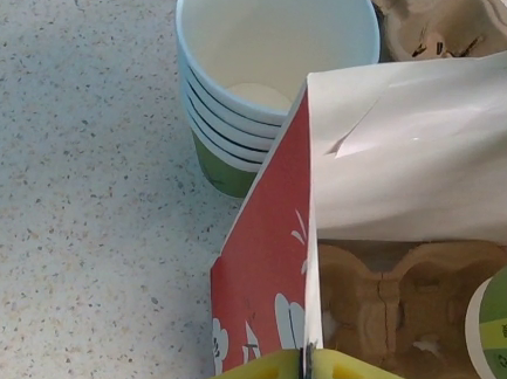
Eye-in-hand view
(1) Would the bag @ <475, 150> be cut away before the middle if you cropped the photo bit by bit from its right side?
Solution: Yes.
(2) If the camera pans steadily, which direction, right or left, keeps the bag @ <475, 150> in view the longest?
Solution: Right.
